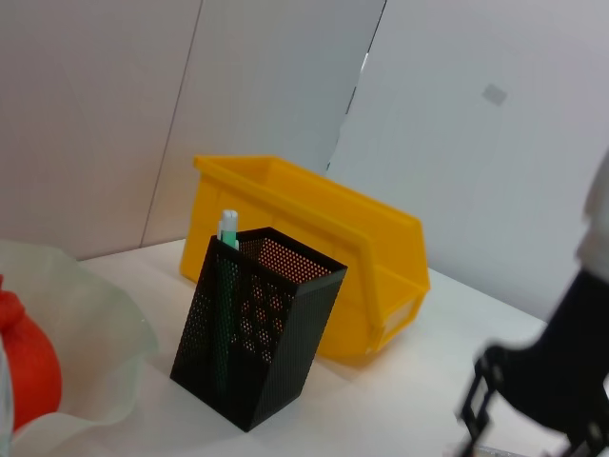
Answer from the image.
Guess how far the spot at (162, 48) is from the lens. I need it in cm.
51.0

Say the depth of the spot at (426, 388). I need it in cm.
51.3

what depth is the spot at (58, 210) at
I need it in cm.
48.5

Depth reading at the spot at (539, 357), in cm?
30.1

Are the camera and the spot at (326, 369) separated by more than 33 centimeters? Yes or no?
yes

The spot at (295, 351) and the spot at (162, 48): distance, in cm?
29.4

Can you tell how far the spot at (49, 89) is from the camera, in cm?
42.8

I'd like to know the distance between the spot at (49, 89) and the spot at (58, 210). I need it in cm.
10.5

